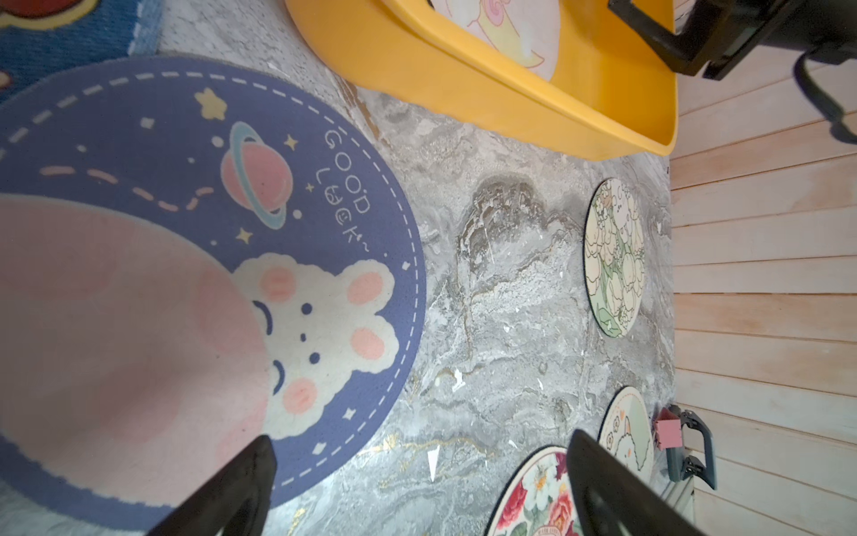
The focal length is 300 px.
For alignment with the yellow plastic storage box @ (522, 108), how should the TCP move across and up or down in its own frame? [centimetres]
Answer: right by 5.7 centimetres / up by 8.9 centimetres
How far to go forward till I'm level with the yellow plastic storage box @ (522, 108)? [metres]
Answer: 0.129 metres
